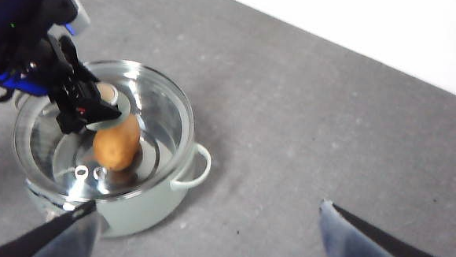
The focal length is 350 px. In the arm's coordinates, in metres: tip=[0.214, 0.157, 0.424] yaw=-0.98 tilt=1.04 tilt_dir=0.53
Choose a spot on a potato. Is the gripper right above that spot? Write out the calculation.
Potato: pixel (116, 143)
Where the gripper would land: below the picture
Error right in the picture ≈ -0.102 m
Error up in the picture ≈ 0.249 m
Picture right, in the arm's axes = (cos(yaw), sin(yaw)) = (cos(-0.98), sin(-0.98)) = (0.557, -0.830)
Picture up, in the arm's axes = (-sin(yaw), cos(yaw)) = (0.830, 0.557)
Move = error right · picture right + error up · picture up = -0.102 · (0.557, -0.830) + 0.249 · (0.830, 0.557) = (0.150, 0.223) m
Goal = tip + move = (0.214, 0.157) + (0.150, 0.223) = (0.364, 0.380) m
Length of the move = √(0.150² + 0.223²) = 0.269 m
Lined up (within 0.02 m)? 0.269 ≥ 0.02, so no
